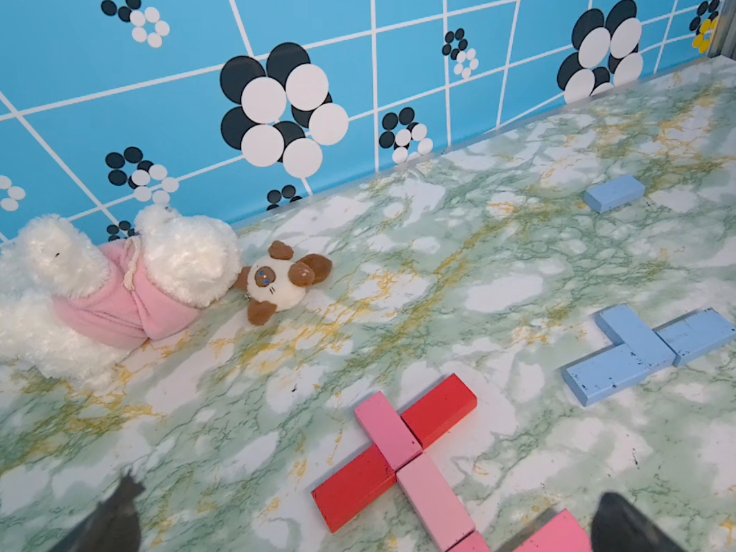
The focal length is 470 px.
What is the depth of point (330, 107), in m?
0.623
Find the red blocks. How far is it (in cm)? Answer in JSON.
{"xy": [439, 411], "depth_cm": 39.6}
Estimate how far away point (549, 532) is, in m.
0.321
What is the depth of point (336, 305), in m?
0.507
